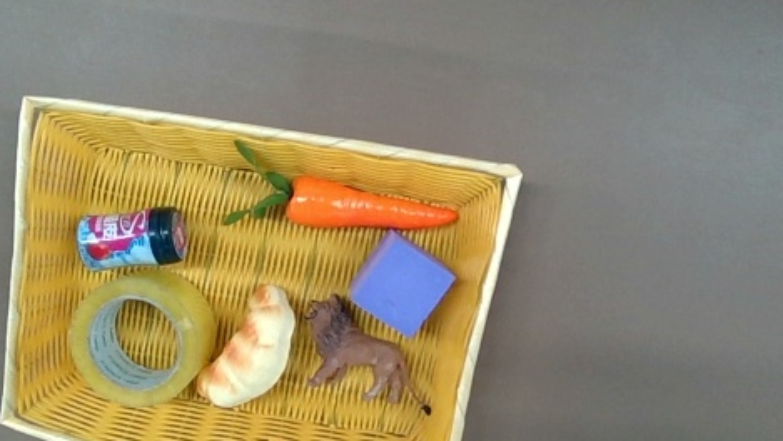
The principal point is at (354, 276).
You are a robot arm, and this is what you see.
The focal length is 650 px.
Input: how far is the tape from the camera along each axis (x right, y down, z forward)? give three numbers in inches.
Output: (-8.2, 3.3, 21.7)
